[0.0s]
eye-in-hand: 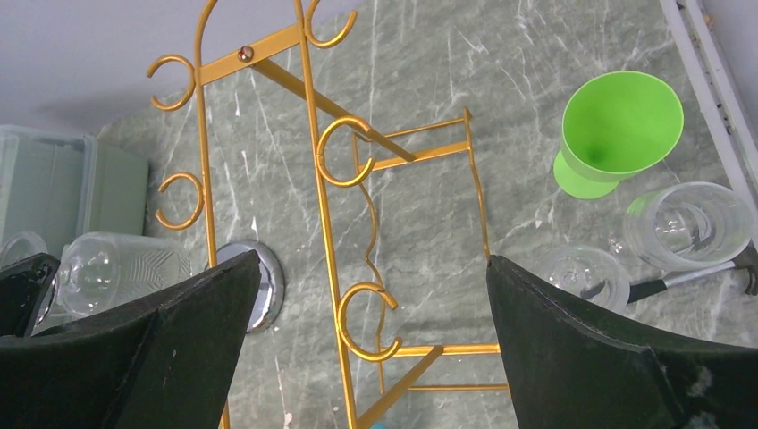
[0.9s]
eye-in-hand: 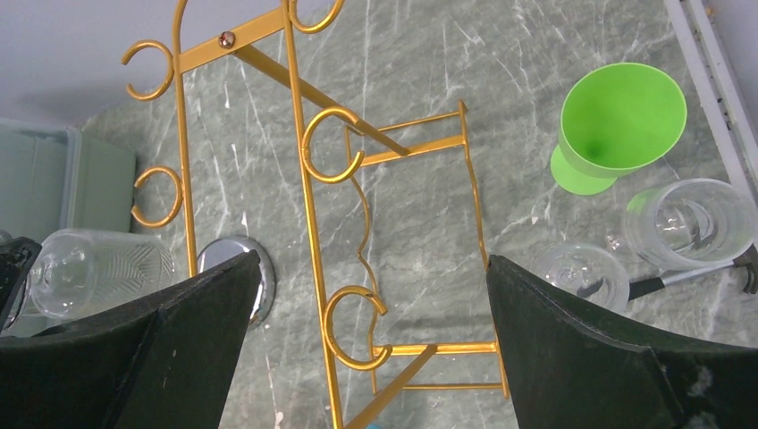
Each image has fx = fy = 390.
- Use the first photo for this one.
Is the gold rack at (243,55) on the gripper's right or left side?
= left
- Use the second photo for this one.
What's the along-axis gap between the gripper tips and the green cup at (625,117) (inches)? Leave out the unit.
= 7.9
